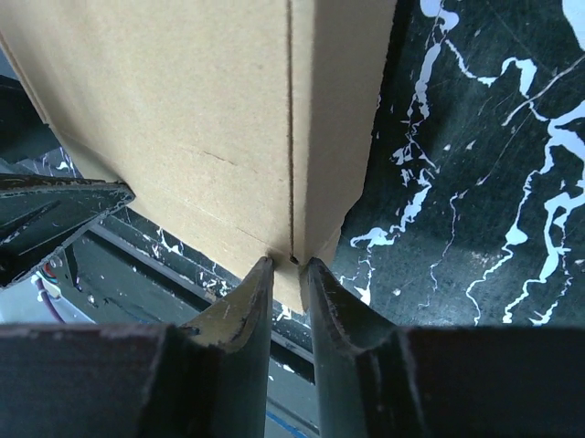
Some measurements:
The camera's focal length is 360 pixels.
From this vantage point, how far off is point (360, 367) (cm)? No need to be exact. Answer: Depth: 5 cm.
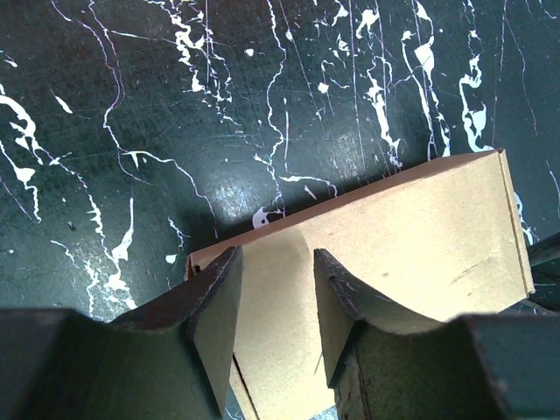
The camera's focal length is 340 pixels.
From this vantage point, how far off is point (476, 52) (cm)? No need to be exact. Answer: Depth: 24 cm.
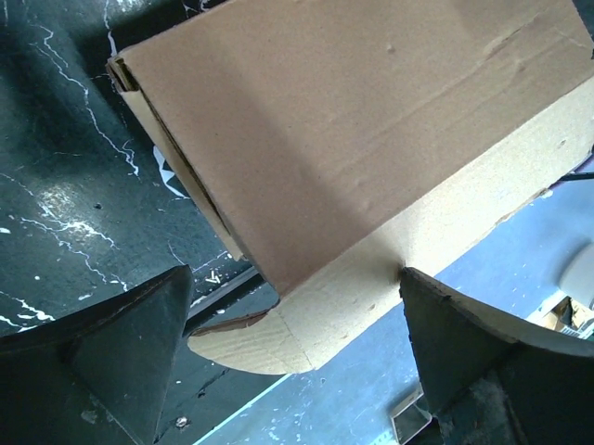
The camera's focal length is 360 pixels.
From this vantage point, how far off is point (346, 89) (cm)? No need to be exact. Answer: Depth: 13 cm.
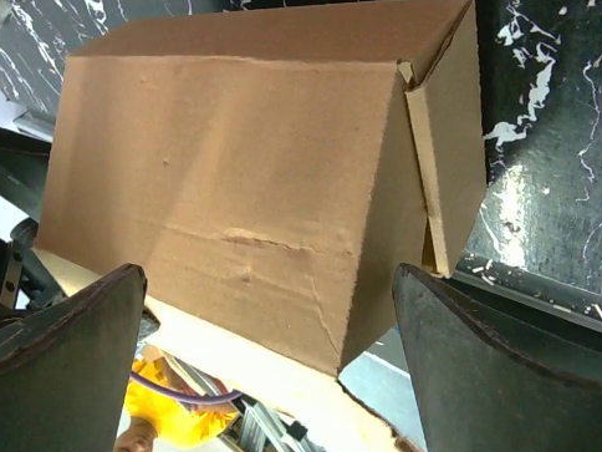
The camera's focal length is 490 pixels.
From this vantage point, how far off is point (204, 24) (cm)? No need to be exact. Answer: Depth: 21 cm.
